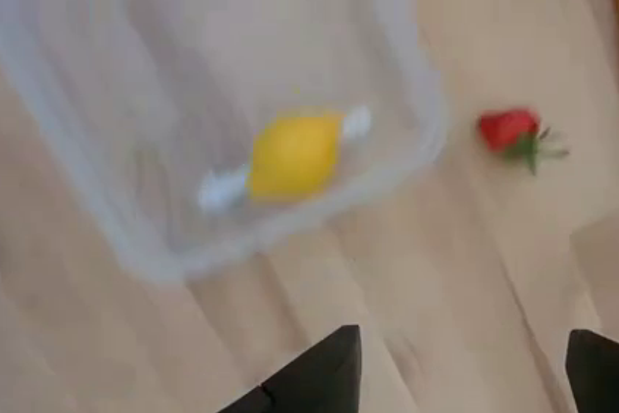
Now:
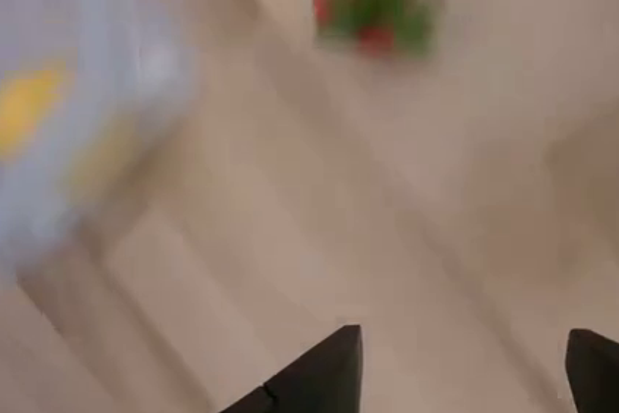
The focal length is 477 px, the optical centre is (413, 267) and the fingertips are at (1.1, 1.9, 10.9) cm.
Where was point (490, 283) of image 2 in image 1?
[530, 314]
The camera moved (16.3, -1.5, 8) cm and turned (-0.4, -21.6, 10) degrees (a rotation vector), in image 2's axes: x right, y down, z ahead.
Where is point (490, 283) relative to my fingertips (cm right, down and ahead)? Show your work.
Match in image 1: (530, 314)
Lens distortion: small
With the camera's turn undone = (530, 314) rotated by (0.4, 21.6, -10) degrees = (759, 276)
Shift in x = 759 − 490 = 269 px
Pixels from centre = 759 − 413 = 346 px
Depth = (focal length × move right − pixels from centre × move ahead) ÷ shift = (477 × 16.3 − 346 × 8) ÷ 269 = (7775.1 − 2768) ÷ 269 = 5007.1 ÷ 269 = 18.6 cm
Right of the camera = (x − centre x) × depth ÷ focal length = (490 − 413) × 18.6 ÷ 477 = 3.0 cm
Down from the camera = (y − centre y) × depth ÷ focal length = (283 − 267) × 18.6 ÷ 477 = 0.6 cm
From the fingertips = (right, down, depth) − fingertips = (3.0, 0.6, 18.6) − (1.1, 1.9, 10.9) = (1.9, -1.3, 7.7) cm
Would the fingertips close on that exact spot? no
